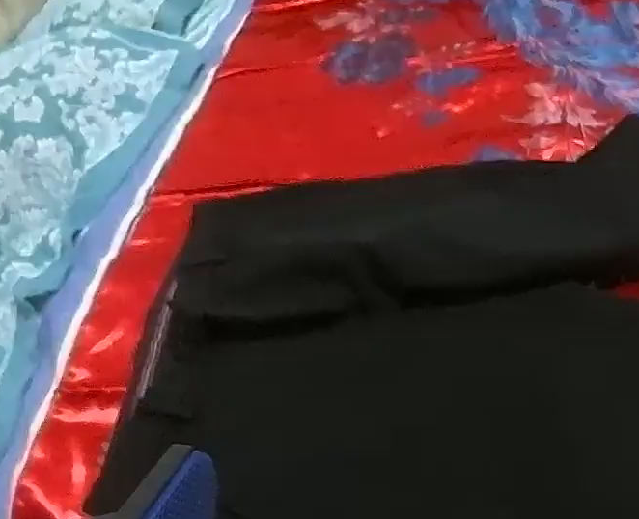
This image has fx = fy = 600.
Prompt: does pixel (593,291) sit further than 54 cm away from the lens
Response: no

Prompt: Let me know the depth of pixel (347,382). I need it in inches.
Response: 16.0 in

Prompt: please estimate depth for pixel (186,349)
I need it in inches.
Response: 18.9 in

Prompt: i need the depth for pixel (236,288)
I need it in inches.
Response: 19.3 in

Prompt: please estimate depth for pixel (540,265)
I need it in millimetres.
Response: 413 mm

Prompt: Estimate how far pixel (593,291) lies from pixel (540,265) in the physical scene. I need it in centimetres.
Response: 4.4 cm

